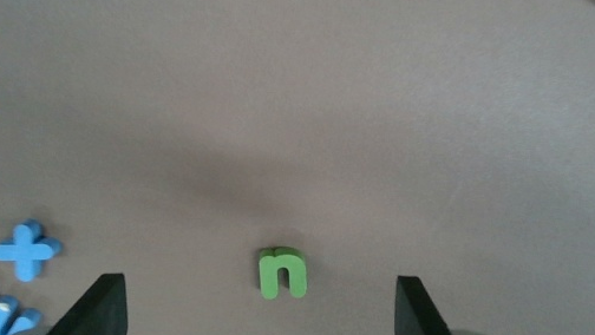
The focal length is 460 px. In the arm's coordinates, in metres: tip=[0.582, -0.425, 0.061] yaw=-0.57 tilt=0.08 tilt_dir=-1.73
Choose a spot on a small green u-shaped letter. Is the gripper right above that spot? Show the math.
Small green u-shaped letter: pixel (274, 258)
Going straight down, the gripper lands at: (264, 230)
Offset right in the image: about 0.004 m
Offset up in the image: about -0.012 m
Image right, in the arm's axes = (cos(yaw), sin(yaw)) = (cos(-0.57), sin(-0.57)) = (0.842, -0.540)
Image up, in the arm's axes = (-sin(yaw), cos(yaw)) = (0.540, 0.842)
Move = offset right * image right + offset up * image up = 0.004 * (0.842, -0.540) + (-0.012) * (0.540, 0.842) = (-0.003, -0.012) m
Target = tip + move = (0.582, -0.425) + (-0.003, -0.012) = (0.579, -0.437) m
Distance to move = sqrt((-0.003)^2 + (-0.012)^2) = 0.012 m
Lined up (within 0.02 m)? 0.012 < 0.02, so yes
